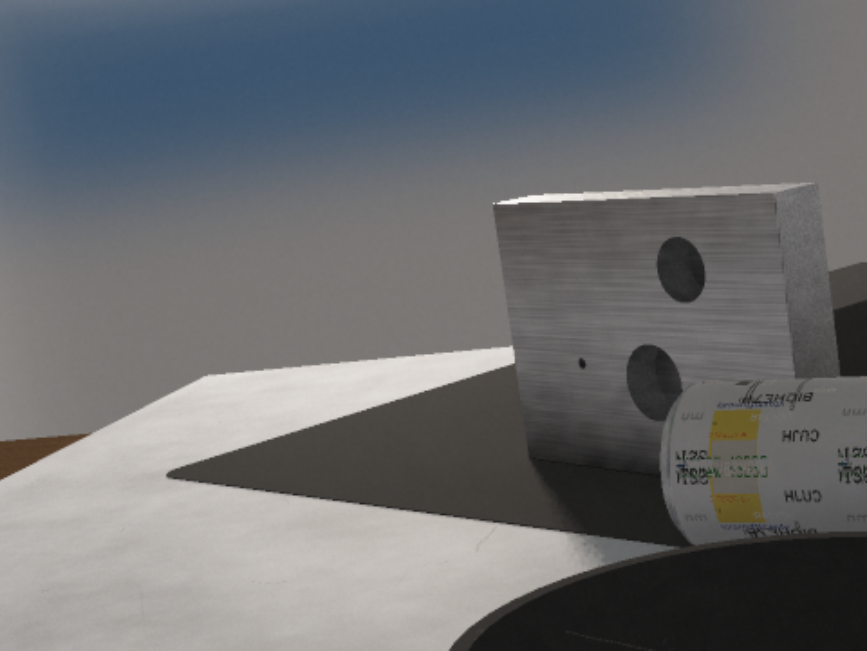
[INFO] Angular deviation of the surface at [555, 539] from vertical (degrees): 89 degrees
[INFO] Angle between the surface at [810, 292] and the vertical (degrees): 0 degrees
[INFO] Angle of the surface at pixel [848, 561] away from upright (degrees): 17 degrees
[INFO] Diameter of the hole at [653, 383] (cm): 3 cm
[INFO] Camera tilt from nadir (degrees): 82 degrees
